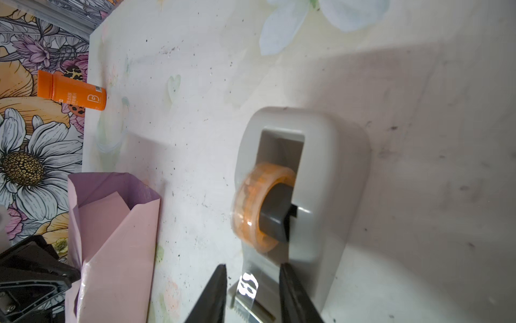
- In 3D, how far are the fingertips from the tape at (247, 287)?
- 2 cm
